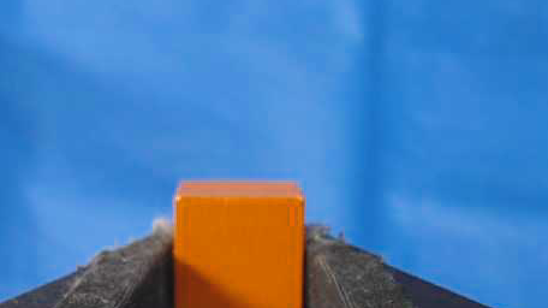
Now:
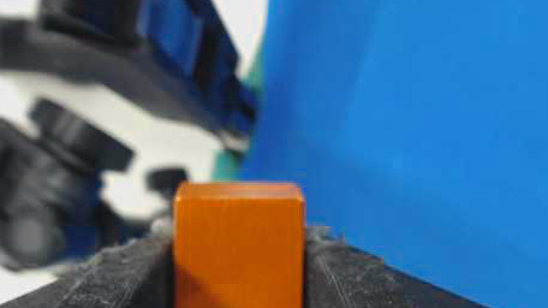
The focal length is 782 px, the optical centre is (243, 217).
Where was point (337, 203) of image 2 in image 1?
[29, 93]
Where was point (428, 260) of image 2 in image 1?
[128, 139]
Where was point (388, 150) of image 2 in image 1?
[74, 31]
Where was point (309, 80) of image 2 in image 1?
out of view
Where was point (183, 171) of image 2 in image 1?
out of view
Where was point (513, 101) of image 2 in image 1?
out of view
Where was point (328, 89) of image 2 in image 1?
out of view
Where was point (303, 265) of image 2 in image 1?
moved
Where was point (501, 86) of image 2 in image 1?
out of view
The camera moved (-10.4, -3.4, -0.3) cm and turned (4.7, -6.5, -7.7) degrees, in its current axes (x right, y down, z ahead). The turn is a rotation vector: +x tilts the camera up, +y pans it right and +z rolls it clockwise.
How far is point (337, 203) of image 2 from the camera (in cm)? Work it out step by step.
Match in image 1: (29, 93)
Lens distortion: small
Corrected for the turn = (29, 93) rotated by (-4.7, 6.5, 7.7) degrees = (137, 139)
Parallax in x = 137 − 337 = -200 px
Pixels from centre = 137 − 243 = -106 px
Depth = (focal length × move right − pixels from centre × move ahead) / parallax = (782 × (-10.4) − (-106) × (-0.3)) / (-200) = (-8132.8 − 31.8) / (-200) = -8164.6 / (-200) = 40.8 cm
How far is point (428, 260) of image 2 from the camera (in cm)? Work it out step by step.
Match in image 1: (128, 139)
Lens distortion: small
Corrected for the turn = (128, 139) rotated by (-4.7, 6.5, 7.7) degrees = (225, 195)
Parallax in x = 225 − 428 = -203 px
Pixels from centre = 225 − 243 = -18 px
Depth = (focal length × move right − pixels from centre × move ahead) / parallax = (782 × (-10.4) − (-18) × (-0.3)) / (-203) = (-8132.8 − 5.4) / (-203) = -8138.2 / (-203) = 40.1 cm
